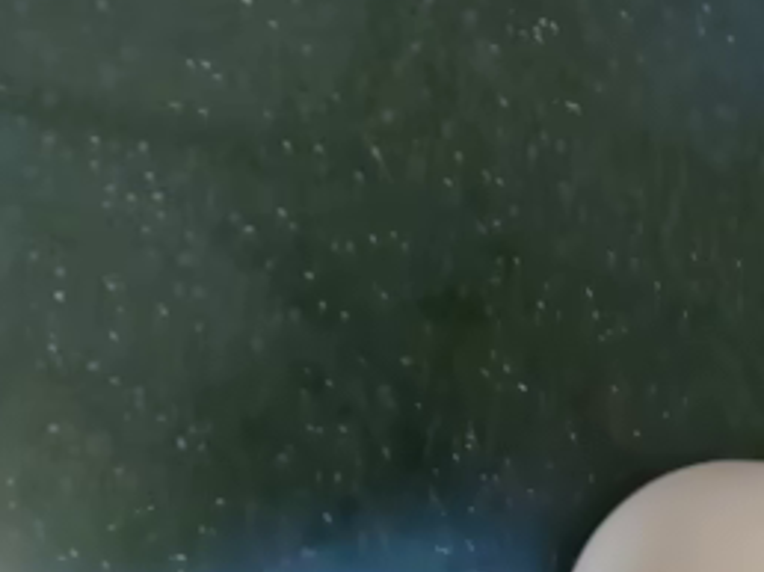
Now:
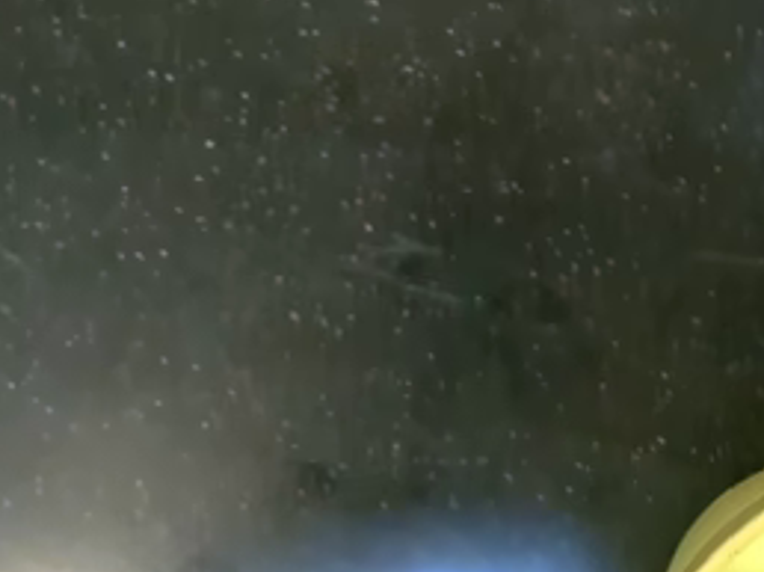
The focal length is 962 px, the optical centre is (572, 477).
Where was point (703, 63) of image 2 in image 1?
[493, 559]
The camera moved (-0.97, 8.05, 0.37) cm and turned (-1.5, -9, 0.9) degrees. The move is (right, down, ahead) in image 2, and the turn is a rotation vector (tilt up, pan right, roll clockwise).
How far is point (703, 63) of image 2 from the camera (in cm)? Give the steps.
In image 1: (493, 559)
Lens distortion: small
With the camera's turn undone = (493, 559) rotated by (1.5, 9, -0.9) degrees = (646, 534)
Disparity in y = 534 - 63 = 471 px
Pixels from centre = 534 - 477 = 57 px
Depth = (focal length * move down - pixels from centre * move ahead) / disparity = (962 * 8.05 - 57 * 0.37) / 471 = (7744.1 - 21.09) / 471 = 7723.01 / 471 = 16.4 cm
